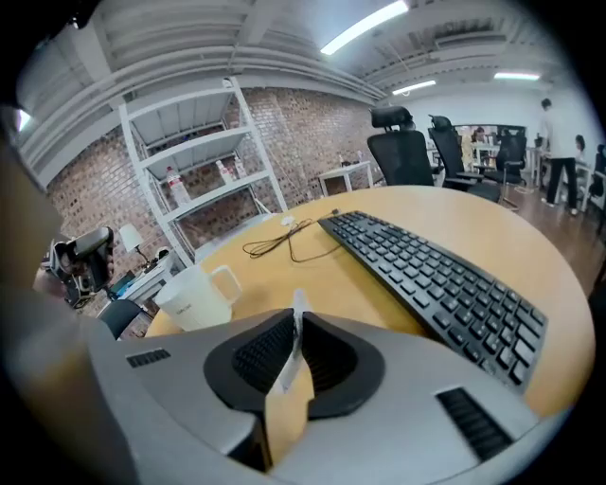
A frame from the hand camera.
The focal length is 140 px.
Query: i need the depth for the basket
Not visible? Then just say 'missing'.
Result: missing
